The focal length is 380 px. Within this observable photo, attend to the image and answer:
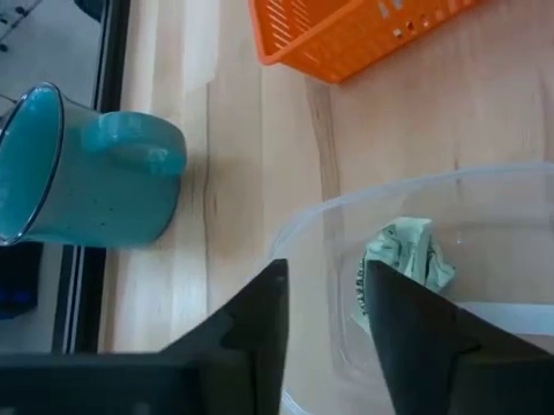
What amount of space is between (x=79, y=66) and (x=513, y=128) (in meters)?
2.981

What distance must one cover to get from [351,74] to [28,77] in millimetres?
3637

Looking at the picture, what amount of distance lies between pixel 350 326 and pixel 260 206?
9.7 centimetres

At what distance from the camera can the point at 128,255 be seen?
32.6cm

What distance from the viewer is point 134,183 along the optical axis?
261 mm

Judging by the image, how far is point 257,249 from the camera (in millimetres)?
242

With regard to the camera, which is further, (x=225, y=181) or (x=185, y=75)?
(x=185, y=75)

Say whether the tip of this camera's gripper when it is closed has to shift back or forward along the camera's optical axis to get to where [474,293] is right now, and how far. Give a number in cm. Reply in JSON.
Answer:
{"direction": "forward", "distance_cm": 5.3}

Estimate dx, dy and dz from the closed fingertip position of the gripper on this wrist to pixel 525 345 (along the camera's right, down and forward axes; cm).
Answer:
(2.6, 0.3, -5.0)

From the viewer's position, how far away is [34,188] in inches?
11.27

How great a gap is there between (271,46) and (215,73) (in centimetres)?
11.9

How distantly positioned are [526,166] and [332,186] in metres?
0.097

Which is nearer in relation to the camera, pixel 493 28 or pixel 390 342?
pixel 390 342

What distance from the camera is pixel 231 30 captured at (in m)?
0.304

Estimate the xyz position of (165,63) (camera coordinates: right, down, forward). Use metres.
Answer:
(-0.103, -0.133, 0.352)

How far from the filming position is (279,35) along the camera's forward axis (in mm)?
209

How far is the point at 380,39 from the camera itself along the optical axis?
19.4 cm

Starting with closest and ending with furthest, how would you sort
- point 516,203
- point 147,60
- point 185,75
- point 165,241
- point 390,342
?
point 390,342
point 516,203
point 165,241
point 185,75
point 147,60

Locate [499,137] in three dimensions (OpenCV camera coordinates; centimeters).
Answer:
(10.4, -3.3, 16.9)

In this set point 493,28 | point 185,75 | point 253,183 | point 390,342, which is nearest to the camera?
point 390,342

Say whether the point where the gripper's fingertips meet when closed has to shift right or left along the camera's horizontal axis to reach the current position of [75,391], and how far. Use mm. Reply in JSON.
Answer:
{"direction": "left", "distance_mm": 34}

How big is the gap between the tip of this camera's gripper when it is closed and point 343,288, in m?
0.097

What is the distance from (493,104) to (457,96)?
18 millimetres

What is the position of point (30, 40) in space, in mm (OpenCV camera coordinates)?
(-2064, -1399, 3217)

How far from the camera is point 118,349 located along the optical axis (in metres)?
0.308

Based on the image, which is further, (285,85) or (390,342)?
(285,85)

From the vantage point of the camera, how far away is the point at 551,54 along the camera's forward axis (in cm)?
16.3
